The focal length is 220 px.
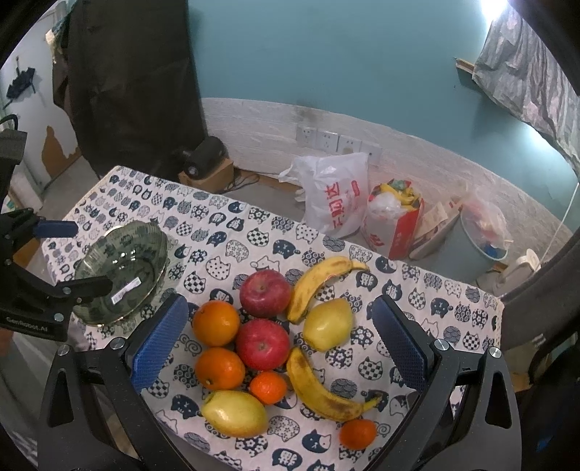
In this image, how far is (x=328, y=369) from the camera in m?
0.28

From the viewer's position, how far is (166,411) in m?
0.21

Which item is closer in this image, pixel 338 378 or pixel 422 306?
pixel 338 378

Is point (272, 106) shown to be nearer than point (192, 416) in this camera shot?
No

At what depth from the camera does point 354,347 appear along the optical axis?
0.29 meters

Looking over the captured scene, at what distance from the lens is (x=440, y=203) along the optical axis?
2.181ft

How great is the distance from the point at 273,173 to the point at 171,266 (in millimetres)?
771

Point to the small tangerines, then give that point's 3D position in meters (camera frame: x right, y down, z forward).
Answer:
(268, 388), at (-0.015, 0.190, 0.229)

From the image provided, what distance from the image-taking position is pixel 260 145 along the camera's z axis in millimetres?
960

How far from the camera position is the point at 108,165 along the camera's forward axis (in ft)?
2.31

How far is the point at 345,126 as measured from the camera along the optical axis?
2.353 feet

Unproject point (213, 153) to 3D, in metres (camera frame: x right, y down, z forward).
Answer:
(-0.322, -0.390, 0.988)

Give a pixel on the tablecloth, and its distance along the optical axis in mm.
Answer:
[254,232], 413 mm

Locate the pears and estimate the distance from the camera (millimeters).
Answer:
[328,324], 275 millimeters

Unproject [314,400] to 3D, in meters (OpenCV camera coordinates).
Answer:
(0.043, 0.211, 0.225)

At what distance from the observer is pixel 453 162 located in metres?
0.58

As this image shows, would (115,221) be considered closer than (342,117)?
Yes

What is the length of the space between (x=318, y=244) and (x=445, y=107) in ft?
2.05

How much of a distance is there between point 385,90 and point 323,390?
0.79 metres

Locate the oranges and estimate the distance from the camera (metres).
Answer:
(216,323), 0.261 metres

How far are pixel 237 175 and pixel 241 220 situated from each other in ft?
2.60
